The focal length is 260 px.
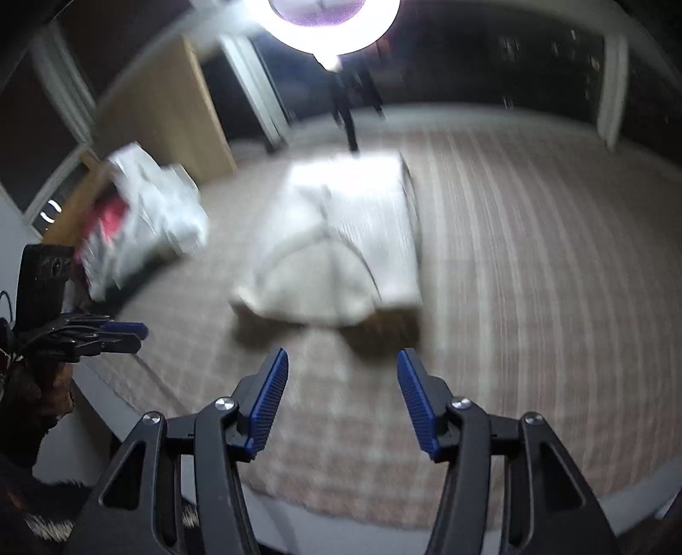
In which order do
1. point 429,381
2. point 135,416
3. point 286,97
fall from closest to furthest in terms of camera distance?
point 429,381 → point 135,416 → point 286,97

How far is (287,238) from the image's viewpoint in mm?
315

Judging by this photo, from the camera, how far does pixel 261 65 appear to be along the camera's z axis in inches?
16.96

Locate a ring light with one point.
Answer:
(338, 29)

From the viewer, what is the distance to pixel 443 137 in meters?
0.414

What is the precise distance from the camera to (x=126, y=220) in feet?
1.304

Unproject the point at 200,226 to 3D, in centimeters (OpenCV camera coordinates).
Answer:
(-26.4, -10.8, 43.4)

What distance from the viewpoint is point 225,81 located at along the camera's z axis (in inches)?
18.07

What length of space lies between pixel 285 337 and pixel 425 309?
0.502 feet

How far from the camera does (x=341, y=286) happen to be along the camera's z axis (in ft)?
0.957

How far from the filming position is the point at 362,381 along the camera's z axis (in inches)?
9.18

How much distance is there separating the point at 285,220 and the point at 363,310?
0.160 m

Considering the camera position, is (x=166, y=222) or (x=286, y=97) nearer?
(x=166, y=222)

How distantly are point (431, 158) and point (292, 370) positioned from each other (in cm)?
38.3

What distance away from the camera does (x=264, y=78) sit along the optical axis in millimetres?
457

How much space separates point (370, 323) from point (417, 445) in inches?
5.06

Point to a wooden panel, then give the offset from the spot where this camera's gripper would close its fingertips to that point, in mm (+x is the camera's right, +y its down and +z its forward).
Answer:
[162,106], offset (-455, -486, 302)

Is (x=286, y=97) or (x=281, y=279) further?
(x=286, y=97)

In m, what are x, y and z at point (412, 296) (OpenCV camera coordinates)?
(0.067, 0.011, 0.237)
